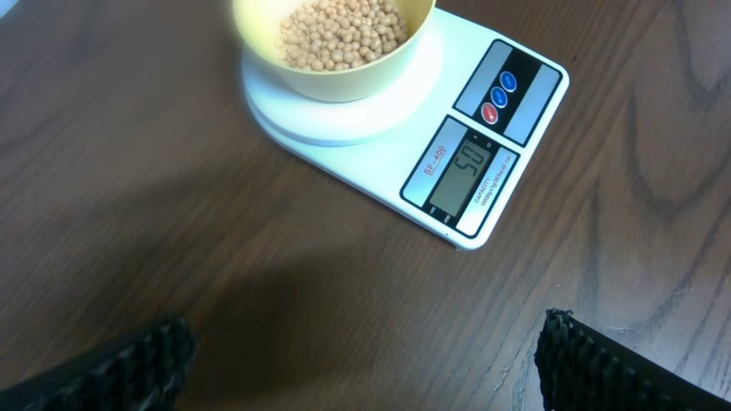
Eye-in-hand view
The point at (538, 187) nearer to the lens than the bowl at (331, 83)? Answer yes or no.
no
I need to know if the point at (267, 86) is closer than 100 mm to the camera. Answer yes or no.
no
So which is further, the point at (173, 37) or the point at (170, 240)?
the point at (173, 37)
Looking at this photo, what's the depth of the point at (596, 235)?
237 mm
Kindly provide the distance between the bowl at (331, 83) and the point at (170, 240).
160 mm
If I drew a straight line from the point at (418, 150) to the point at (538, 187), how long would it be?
86 mm
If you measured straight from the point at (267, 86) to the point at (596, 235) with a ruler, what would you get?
238 mm
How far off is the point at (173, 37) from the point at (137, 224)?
172 mm
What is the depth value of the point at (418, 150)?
246 mm
